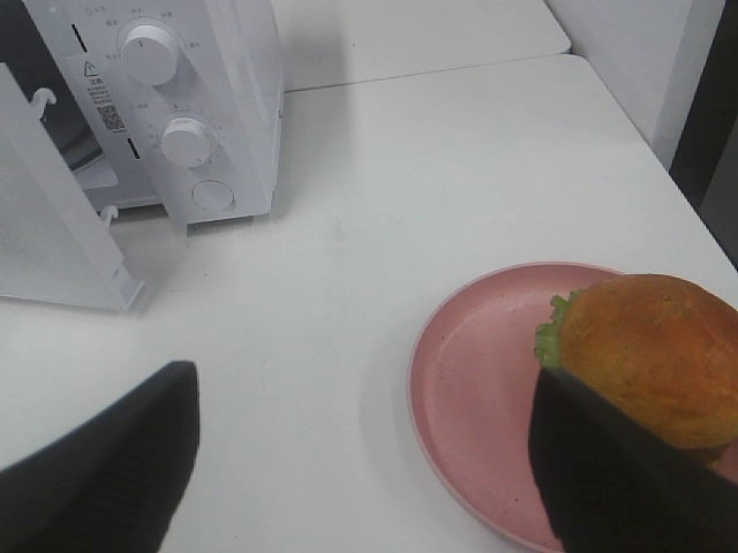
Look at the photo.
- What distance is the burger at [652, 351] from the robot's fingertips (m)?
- It measures 0.202 m.
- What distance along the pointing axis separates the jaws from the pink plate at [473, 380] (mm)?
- Close to 230 mm.
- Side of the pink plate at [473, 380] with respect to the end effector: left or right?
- Right, no doubt.
